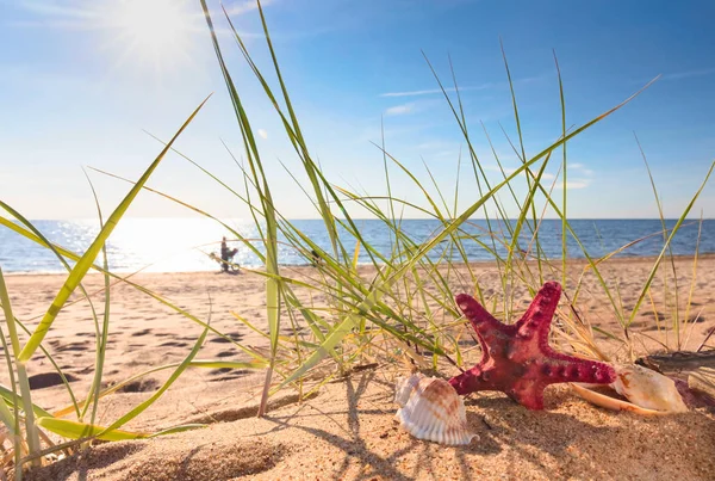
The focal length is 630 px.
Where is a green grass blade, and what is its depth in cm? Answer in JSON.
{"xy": [94, 251], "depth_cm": 37.1}
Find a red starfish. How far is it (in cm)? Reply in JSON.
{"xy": [523, 353], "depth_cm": 42.5}
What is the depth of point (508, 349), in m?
0.429
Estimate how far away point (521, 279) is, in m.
0.544
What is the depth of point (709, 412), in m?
0.459
